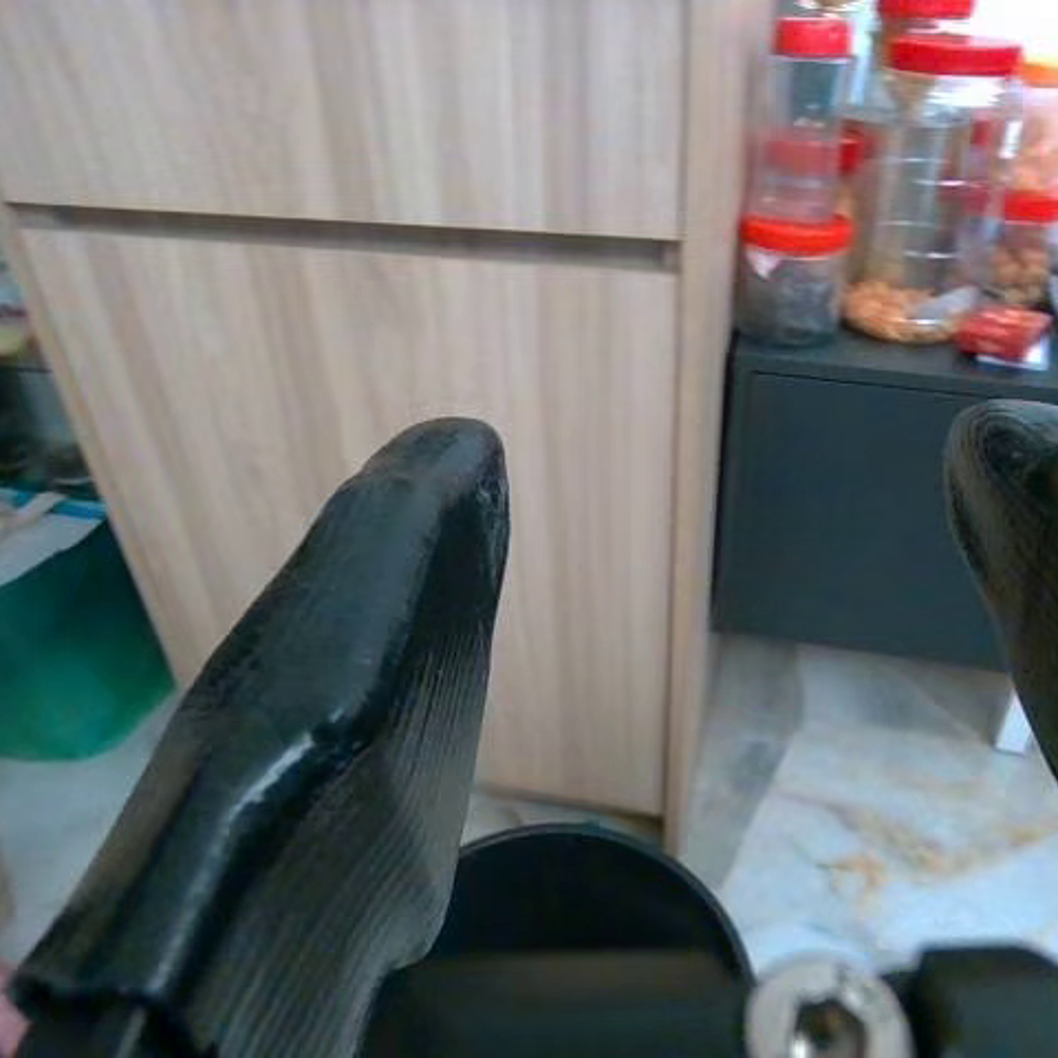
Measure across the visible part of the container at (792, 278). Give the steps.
True size ≈ 10.6 cm
Edges: (788, 345), (797, 224)
Size in the image = √((797 - 788)² + (345 - 224)²) = 121 px
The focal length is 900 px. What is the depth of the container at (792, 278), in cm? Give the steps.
Depth = focal length · true size / size in the image = 900 · 10.6 / 121 = 78.8 cm
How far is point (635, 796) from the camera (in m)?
0.921
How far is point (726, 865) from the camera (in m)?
0.973
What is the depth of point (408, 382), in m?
0.703
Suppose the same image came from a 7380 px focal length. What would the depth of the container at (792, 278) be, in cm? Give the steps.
Depth = focal length · true size / size in the image = 7380 · 10.6 / 121 = 646.5 cm
